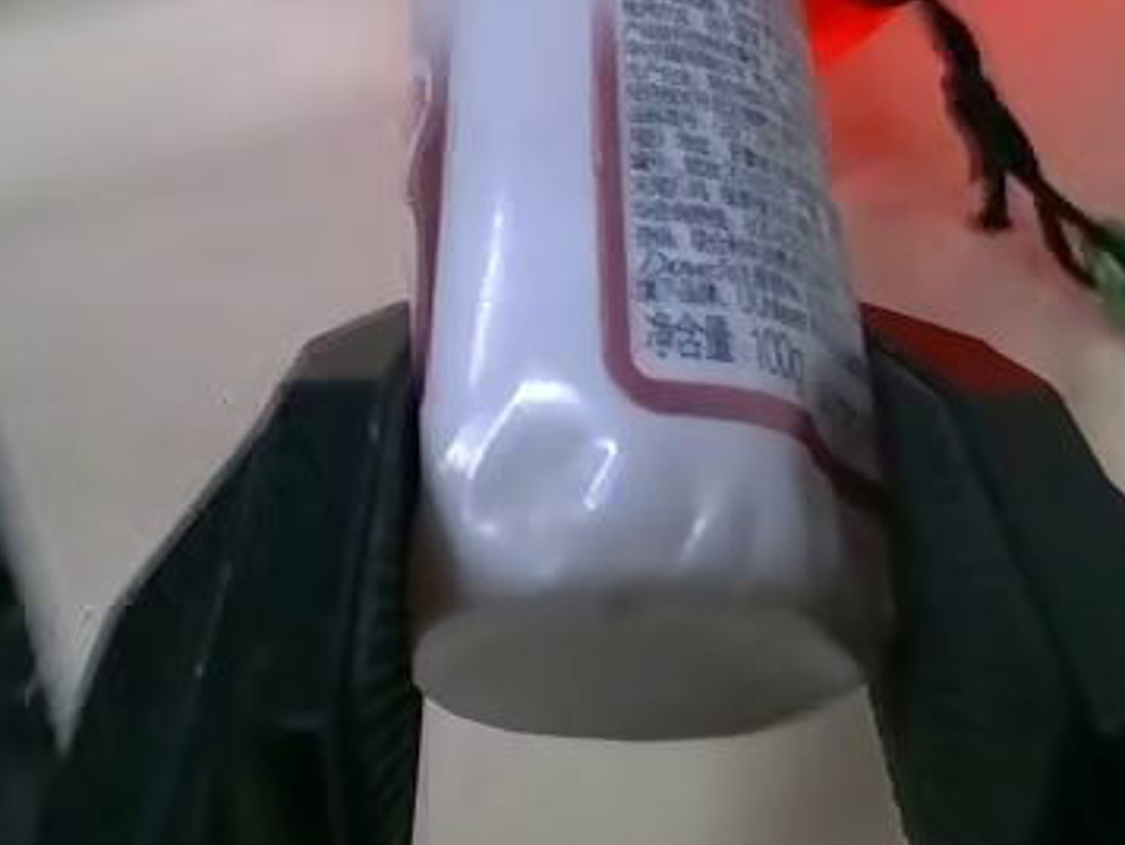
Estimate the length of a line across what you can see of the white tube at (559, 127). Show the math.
Real span ≈ 3.0 cm
Edge pixels: (417, 127), (820, 127)
Span in pixels = 820 − 417 = 403 px
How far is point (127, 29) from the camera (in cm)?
24.5
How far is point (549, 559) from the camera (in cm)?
6.7
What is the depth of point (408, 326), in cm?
8.9
